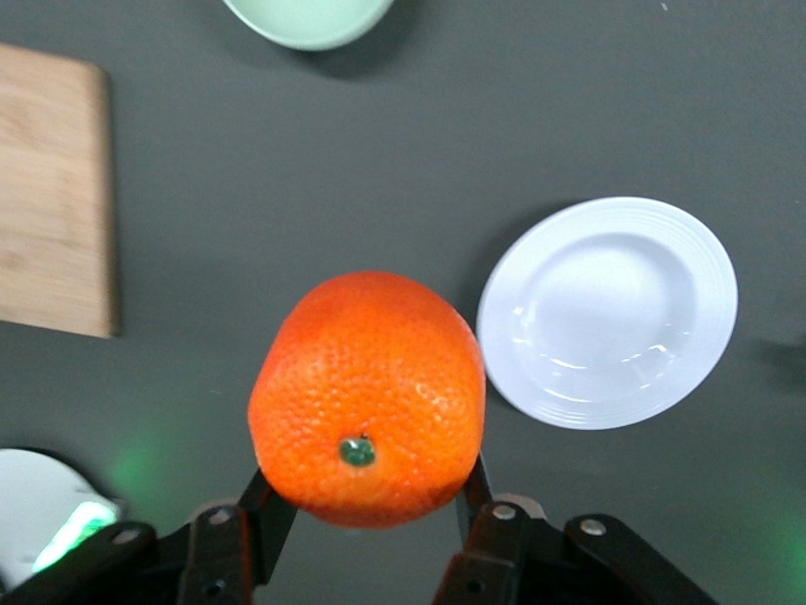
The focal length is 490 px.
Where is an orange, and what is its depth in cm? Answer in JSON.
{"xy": [368, 400], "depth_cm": 12.0}
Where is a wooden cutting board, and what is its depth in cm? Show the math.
Location: (57, 233)
Opposite edges: (59, 57), (59, 329)
Apparent size = 329 - 57 = 272 px
True size: about 23.8 cm
Depth = focal length * true size / apparent size = 490 * 23.8 / 272 = 42.9 cm
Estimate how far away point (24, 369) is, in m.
0.49
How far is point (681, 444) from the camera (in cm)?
50.8
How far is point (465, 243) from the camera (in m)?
0.43
